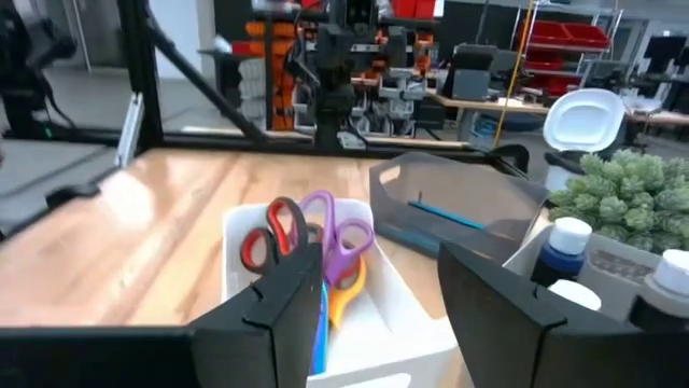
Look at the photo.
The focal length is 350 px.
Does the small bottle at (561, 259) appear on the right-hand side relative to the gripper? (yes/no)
Yes
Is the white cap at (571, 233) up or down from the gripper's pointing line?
Down
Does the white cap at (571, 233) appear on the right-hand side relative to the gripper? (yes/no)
Yes
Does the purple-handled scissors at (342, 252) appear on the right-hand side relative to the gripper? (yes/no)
No
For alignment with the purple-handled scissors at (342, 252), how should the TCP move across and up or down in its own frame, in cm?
1.4 cm to the left; 9.9 cm down
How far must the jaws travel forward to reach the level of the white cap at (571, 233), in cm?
15.6 cm
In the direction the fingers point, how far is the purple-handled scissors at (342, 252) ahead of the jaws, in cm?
17.2 cm
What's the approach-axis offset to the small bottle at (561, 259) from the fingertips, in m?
0.154 m
